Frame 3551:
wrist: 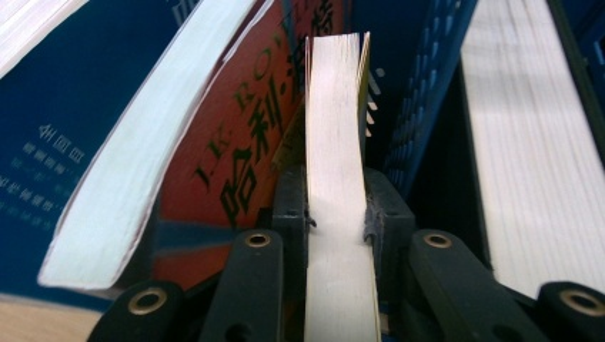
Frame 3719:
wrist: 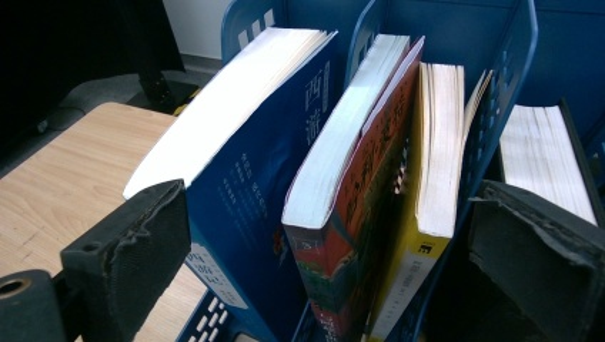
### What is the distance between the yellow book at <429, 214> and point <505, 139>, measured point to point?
0.091 m.

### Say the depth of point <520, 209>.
0.072 m.

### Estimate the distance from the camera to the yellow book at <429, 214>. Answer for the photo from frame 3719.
0.137 m.

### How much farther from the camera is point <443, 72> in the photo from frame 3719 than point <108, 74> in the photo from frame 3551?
0.096 m.

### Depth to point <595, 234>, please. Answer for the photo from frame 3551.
0.086 m.

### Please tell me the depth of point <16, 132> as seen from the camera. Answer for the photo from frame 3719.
1.355 m.

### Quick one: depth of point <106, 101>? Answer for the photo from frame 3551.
0.116 m.

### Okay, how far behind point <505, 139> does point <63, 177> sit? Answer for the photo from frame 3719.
0.297 m.

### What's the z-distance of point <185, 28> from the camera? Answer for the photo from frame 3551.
0.091 m.

